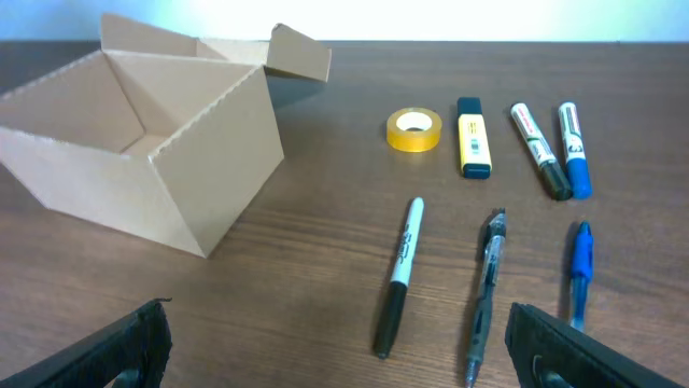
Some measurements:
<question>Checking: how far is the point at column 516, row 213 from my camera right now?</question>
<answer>About 285 millimetres from the camera.</answer>
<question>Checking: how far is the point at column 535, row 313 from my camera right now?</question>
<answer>About 84 millimetres from the camera.</answer>
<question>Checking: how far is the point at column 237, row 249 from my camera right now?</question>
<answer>About 282 millimetres from the camera.</answer>
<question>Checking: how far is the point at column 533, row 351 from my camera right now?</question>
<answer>About 83 millimetres from the camera.</answer>
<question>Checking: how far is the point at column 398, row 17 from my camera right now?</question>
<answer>About 540 millimetres from the camera.</answer>
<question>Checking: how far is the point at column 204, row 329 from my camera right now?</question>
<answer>About 235 millimetres from the camera.</answer>
